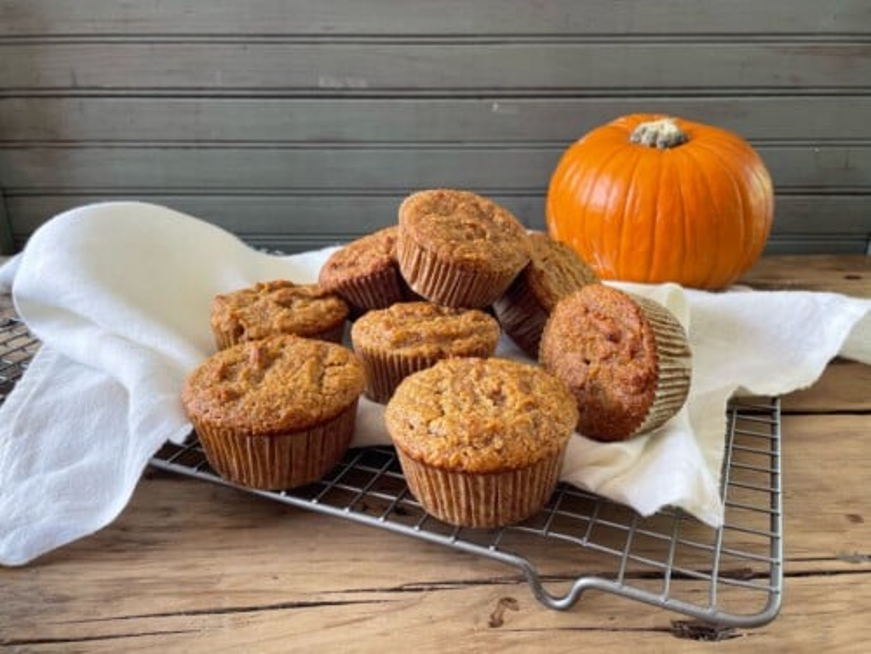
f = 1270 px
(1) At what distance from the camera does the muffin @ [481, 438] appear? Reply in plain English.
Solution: It's 0.510 meters away.
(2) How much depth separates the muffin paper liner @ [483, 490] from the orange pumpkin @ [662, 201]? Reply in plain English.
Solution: Estimated 0.238 meters.
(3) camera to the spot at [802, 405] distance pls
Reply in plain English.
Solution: That's 0.640 meters.
